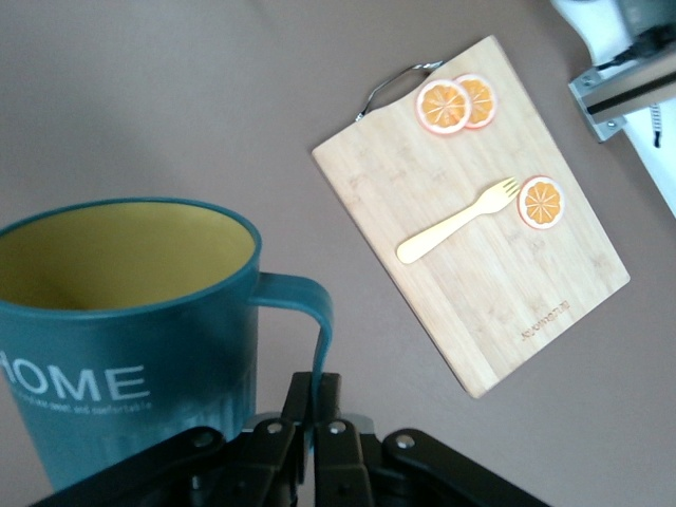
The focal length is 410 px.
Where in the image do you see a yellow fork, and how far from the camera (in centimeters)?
(459, 220), 44.1 centimeters

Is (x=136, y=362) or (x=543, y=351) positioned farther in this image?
(x=543, y=351)

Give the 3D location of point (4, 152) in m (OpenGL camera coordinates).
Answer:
(-0.322, 0.101, -0.389)

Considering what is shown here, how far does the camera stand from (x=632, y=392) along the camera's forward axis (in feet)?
1.666

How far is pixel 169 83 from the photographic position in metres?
0.409

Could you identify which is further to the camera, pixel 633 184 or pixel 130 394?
pixel 633 184

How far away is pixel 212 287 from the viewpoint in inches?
4.68

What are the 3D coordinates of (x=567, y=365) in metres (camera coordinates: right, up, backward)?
(0.274, -0.131, -0.493)

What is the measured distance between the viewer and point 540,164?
0.456 m

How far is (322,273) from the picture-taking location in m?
0.442

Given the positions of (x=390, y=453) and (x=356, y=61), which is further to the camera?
(x=356, y=61)

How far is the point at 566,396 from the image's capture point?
1.623 feet

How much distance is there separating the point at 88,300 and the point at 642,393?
2.007ft

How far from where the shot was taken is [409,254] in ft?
1.423

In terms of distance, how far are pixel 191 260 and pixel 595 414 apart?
53.7 centimetres

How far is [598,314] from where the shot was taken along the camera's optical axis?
0.494 m

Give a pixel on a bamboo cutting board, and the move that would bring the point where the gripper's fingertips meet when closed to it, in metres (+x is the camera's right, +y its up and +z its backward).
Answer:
(474, 305), offset (0.158, 0.009, -0.290)

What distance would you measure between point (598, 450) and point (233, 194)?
53.6cm

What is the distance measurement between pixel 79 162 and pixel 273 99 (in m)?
0.201
